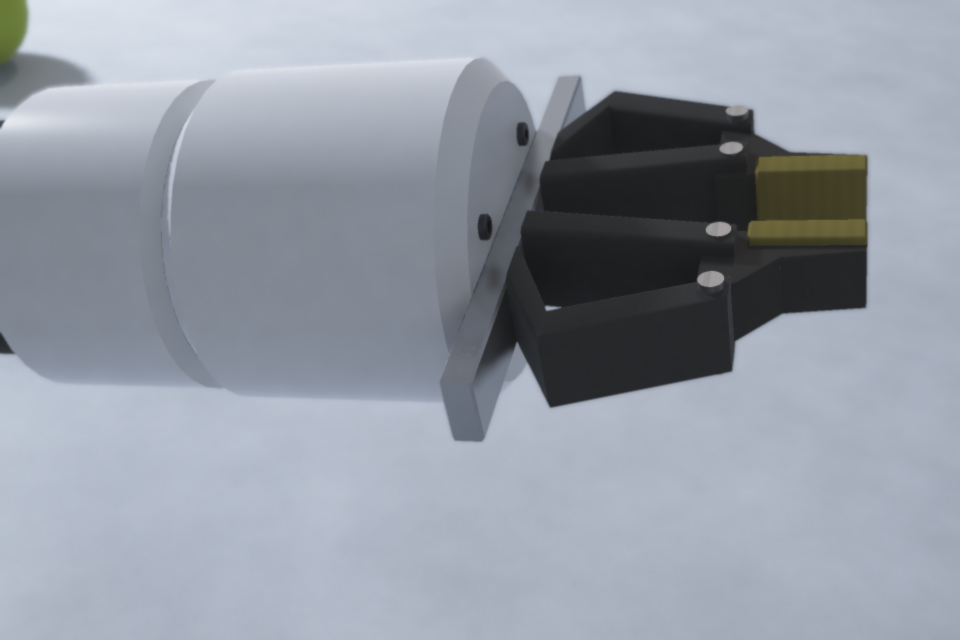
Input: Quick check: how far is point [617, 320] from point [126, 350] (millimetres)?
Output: around 104 mm
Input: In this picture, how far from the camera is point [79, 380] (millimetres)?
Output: around 271 mm
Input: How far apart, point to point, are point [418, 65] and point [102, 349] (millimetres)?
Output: around 87 mm
